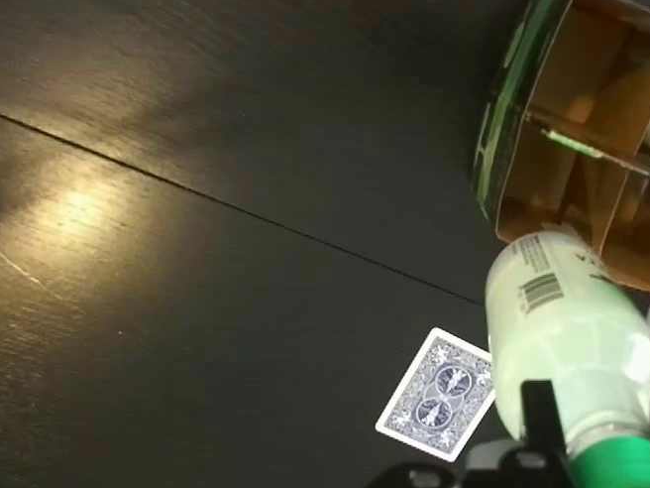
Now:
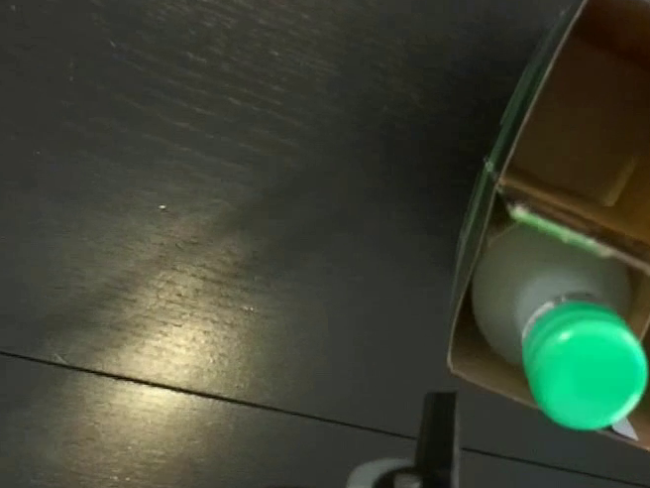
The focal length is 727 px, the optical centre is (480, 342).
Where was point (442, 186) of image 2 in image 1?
[438, 75]
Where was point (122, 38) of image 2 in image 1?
out of view
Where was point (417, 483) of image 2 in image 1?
on the gripper
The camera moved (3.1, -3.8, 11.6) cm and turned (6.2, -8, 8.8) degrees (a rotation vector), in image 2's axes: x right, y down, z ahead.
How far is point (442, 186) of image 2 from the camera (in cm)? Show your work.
Same point in image 1: (438, 75)
Lens distortion: small
With the camera's turn undone = (438, 75) rotated by (-6.2, 8, -8.8) degrees = (506, 163)
Disparity in x = 506 - 442 = 64 px
Pixels from centre = 506 - 480 = 26 px
Depth = (focal length × move right - pixels from centre × move ahead) / disparity = (727 × 3.1 - 26 × 11.6) / 64 = (2253.7 - 301.6) / 64 = 1952.1 / 64 = 30.5 cm
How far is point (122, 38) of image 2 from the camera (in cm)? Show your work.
Same point in image 1: out of view, so can't triangulate
Estimated depth ≈ 28.1 cm
